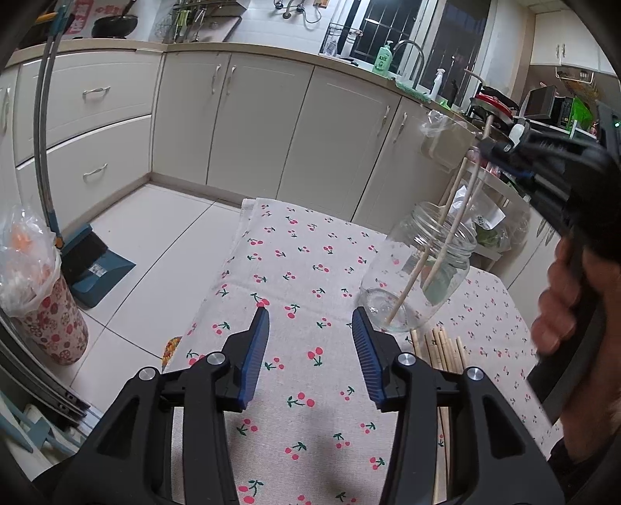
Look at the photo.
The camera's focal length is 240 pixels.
[request] How far away does the cherry-print cloth seen at (310, 279) sit from the point where this was shot?
[A] 492 millimetres
[B] 252 millimetres
[reply] [B]
[request] depth of the surface at (363, 65)
[A] 5562 millimetres
[B] 1160 millimetres
[C] 2540 millimetres
[D] 529 millimetres
[reply] [B]
[request] Need depth of the surface at (379, 357) from the camera.
[A] 341 millimetres
[B] 165 millimetres
[C] 80 millimetres
[reply] [C]
[request] How far back from the lens is the surface at (153, 95)?
[A] 800 millimetres
[B] 1646 millimetres
[C] 388 millimetres
[reply] [A]
[request] Quick one: how much further out is the surface at (451, 78) than the surface at (395, 249)?
[A] 1762 millimetres
[B] 912 millimetres
[reply] [B]
